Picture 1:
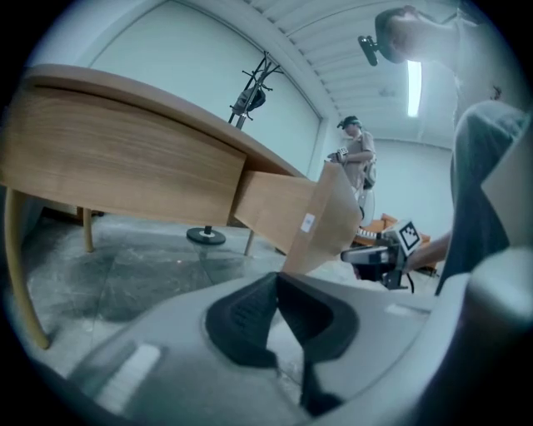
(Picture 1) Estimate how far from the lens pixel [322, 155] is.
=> 7.4 ft
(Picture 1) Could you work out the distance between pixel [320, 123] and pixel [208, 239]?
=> 9.9 ft
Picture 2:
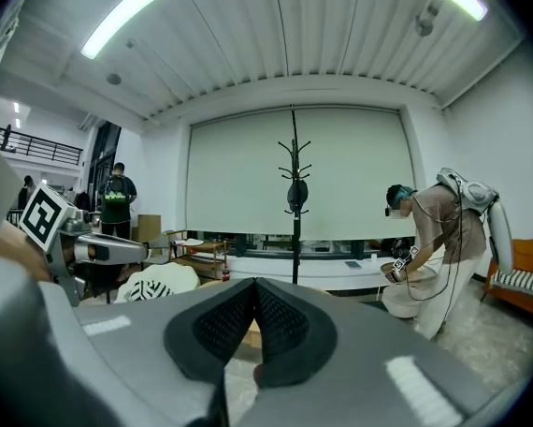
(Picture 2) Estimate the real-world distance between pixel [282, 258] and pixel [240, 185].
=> 3.8 ft
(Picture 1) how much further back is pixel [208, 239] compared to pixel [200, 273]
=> 1.0 ft
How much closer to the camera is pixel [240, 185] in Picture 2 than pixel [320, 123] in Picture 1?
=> 1.5 ft
